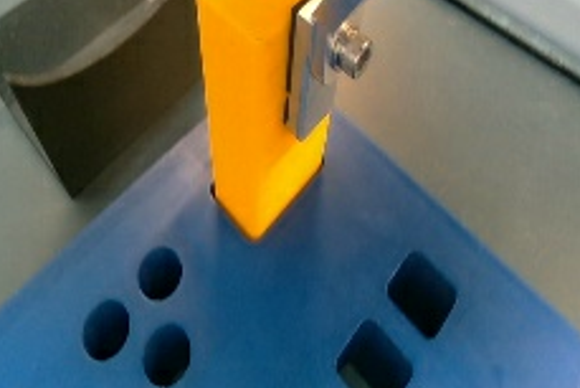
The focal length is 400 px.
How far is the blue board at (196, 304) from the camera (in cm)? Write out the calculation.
Actual size ≈ 21.9 cm
Edge pixels: (8, 304), (543, 304)
Size in pixels = 543 - 8 = 535 px
Depth = focal length × actual size / size in pixels = 400 × 21.9 / 535 = 16.4 cm
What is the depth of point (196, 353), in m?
0.152
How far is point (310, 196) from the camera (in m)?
0.185
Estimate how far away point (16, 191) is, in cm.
24.4
